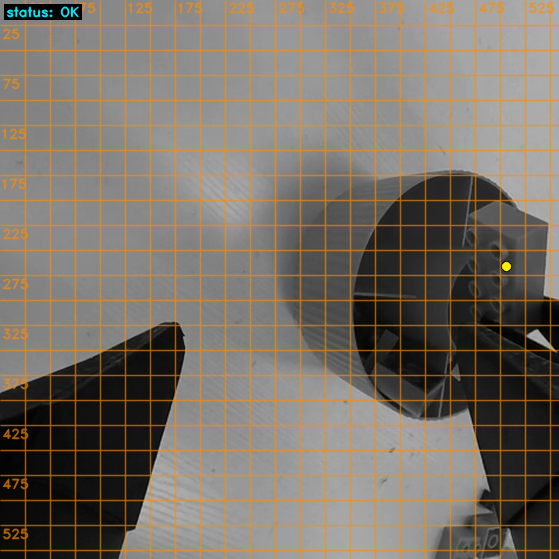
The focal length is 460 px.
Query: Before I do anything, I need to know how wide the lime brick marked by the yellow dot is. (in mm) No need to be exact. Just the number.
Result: 35
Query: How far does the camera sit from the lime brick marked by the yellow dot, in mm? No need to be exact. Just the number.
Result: 210
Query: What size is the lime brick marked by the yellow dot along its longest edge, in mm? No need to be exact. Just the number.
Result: 59
